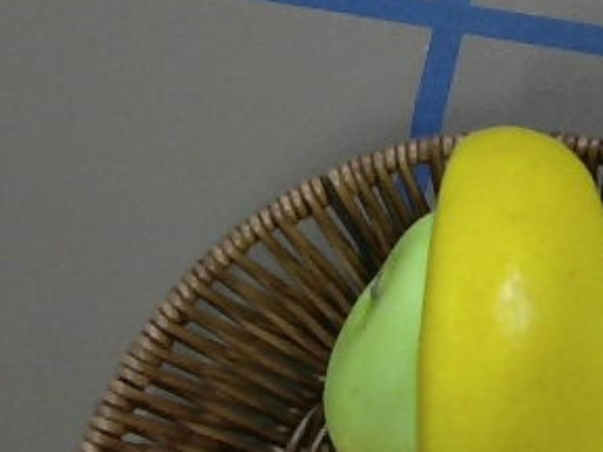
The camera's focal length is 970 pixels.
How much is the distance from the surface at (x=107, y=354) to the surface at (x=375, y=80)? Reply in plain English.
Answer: The vector from the surface at (x=107, y=354) to the surface at (x=375, y=80) has a length of 119 mm.
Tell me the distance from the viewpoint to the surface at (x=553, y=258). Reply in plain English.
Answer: The surface at (x=553, y=258) appears at a camera distance of 148 mm.
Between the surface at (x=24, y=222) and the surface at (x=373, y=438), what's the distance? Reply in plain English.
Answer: Measured in 3D, the distance from the surface at (x=24, y=222) to the surface at (x=373, y=438) is 159 mm.
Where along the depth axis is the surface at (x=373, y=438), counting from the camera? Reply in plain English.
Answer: Seen from the camera, the surface at (x=373, y=438) lies at a depth of 223 mm.
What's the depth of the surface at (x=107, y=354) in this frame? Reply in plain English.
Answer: The surface at (x=107, y=354) has a depth from the camera of 316 mm.
